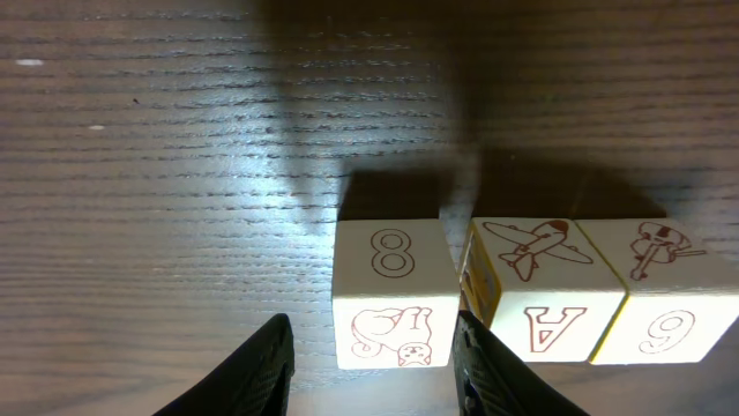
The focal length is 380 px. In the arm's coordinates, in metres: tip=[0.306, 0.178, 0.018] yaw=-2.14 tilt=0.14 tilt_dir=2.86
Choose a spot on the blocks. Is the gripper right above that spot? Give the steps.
Blocks: pixel (393, 294)
Going straight down, the gripper lands at: (365, 344)
Offset right in the image ≈ 0.007 m
Offset up in the image ≈ 0.017 m
Image right, in the arm's axes = (cos(yaw), sin(yaw)) = (cos(-2.14), sin(-2.14)) = (-0.539, -0.842)
Image up, in the arm's axes = (-sin(yaw), cos(yaw)) = (0.842, -0.539)
Move = offset right × image right + offset up × image up = 0.007 × (-0.539, -0.842) + 0.017 × (0.842, -0.539) = (0.011, -0.015) m
New position = tip + move = (0.306, 0.178) + (0.011, -0.015) = (0.317, 0.163) m
Distance to move = √(0.011² + (-0.015)²) = 0.019 m
Lined up (within 0.02 m)? 0.019 < 0.02, so yes
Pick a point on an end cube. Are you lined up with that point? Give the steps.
End cube: pixel (670, 290)
Going straight down, the gripper lands at: (365, 344)
Offset right in the image ≈ 0.073 m
Offset up in the image ≈ 0.016 m
Image right, in the arm's axes = (cos(yaw), sin(yaw)) = (cos(-2.14), sin(-2.14)) = (-0.539, -0.842)
Image up, in the arm's axes = (-sin(yaw), cos(yaw)) = (0.842, -0.539)
Move = offset right × image right + offset up × image up = 0.073 × (-0.539, -0.842) + 0.016 × (0.842, -0.539) = (-0.026, -0.070) m
New position = tip + move = (0.306, 0.178) + (-0.026, -0.070) = (0.280, 0.108) m
Distance to move = √((-0.026)² + (-0.070)²) = 0.075 m
Lined up (within 0.02 m)? 0.075 ≥ 0.02, so no
